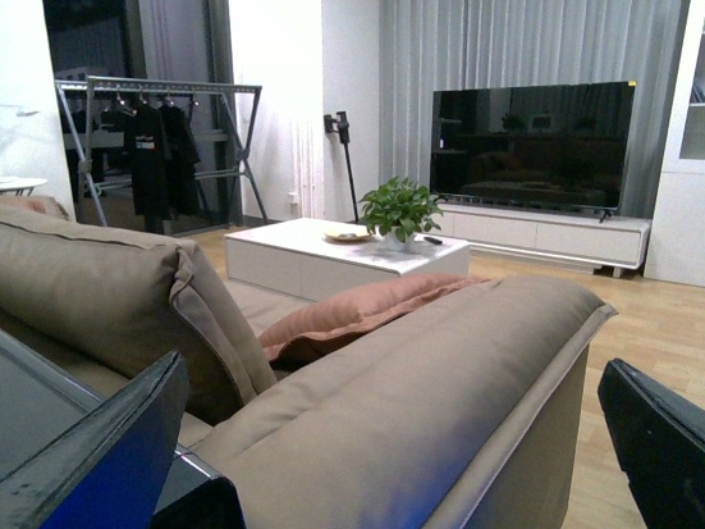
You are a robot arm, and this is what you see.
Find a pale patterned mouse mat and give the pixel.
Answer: Not in frame.
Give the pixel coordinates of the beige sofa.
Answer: (392, 400)
